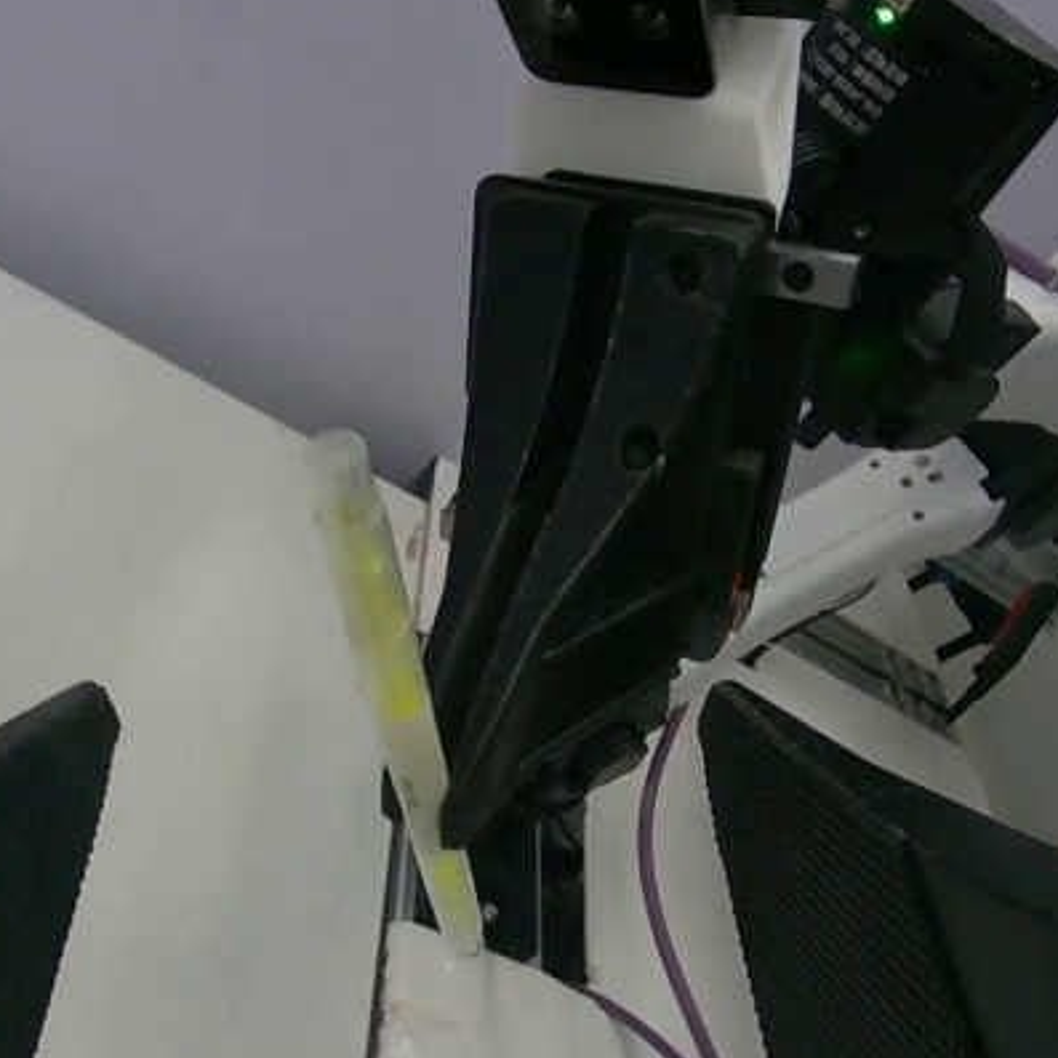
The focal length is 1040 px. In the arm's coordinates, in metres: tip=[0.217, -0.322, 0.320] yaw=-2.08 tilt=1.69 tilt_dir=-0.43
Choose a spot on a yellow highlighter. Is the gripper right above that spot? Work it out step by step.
Yellow highlighter: pixel (371, 598)
Going straight down, the gripper lands: below the image
Gap right in the image ≈ -0.011 m
Gap up in the image ≈ 0.014 m
Image right, in the arm's axes = (cos(yaw), sin(yaw)) = (cos(-2.08), sin(-2.08)) = (-0.487, -0.873)
Image up, in the arm's axes = (-sin(yaw), cos(yaw)) = (0.873, -0.487)
Move = gap right × image right + gap up × image up = -0.011 × (-0.487, -0.873) + 0.014 × (0.873, -0.487) = (0.018, 0.003) m
Target = tip + move = (0.217, -0.322) + (0.018, 0.003) = (0.235, -0.319) m
Length of the move = √(0.018² + 0.003²) = 0.018 m
Lined up (within 0.02 m)? 0.018 < 0.02, so yes
